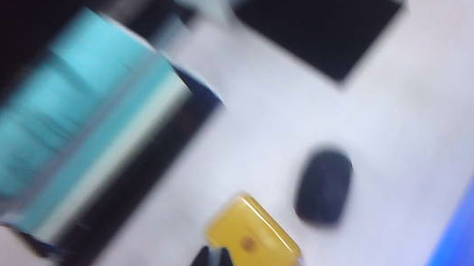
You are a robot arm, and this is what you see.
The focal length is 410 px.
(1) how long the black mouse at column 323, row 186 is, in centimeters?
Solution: Approximately 9.9 centimeters.
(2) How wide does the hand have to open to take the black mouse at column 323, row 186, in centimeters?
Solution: Approximately 6.2 centimeters.
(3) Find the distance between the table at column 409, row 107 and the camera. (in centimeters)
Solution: Approximately 54.5 centimeters.
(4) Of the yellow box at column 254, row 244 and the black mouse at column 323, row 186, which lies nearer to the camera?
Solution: The yellow box.
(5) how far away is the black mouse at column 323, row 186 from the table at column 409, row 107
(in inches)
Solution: Approximately 6.3 inches.
